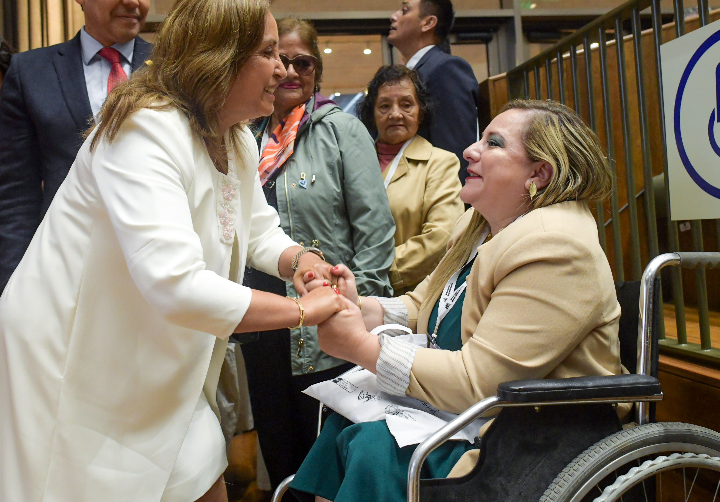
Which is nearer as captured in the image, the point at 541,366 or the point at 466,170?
the point at 541,366

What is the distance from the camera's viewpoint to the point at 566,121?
1396 mm

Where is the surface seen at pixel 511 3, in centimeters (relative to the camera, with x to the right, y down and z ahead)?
(108, -177, 447)

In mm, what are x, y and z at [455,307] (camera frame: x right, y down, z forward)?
(216, 127, 1431)

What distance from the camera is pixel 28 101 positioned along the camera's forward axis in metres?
1.74

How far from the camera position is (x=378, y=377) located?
49.4 inches

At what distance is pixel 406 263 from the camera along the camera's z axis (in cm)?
216

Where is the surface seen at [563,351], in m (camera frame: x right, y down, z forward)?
(0.38, 0.19, 1.18)

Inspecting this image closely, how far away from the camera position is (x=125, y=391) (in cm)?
112

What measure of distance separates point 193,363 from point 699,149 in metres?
1.27

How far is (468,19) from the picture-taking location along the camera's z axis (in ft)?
14.6

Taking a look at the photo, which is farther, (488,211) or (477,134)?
(477,134)

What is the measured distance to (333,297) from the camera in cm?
125

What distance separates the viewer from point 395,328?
1.48 metres

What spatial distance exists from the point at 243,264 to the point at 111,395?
1.22 ft

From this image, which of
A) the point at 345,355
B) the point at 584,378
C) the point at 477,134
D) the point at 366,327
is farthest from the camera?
the point at 477,134

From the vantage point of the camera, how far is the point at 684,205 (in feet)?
5.27

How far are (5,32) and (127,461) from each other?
343 cm

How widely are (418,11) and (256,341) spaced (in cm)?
194

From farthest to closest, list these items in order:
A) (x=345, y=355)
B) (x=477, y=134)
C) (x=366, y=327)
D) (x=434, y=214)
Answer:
(x=477, y=134) > (x=434, y=214) > (x=366, y=327) > (x=345, y=355)

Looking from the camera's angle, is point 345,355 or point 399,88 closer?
point 345,355

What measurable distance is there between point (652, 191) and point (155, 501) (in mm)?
1510

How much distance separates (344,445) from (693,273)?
189cm
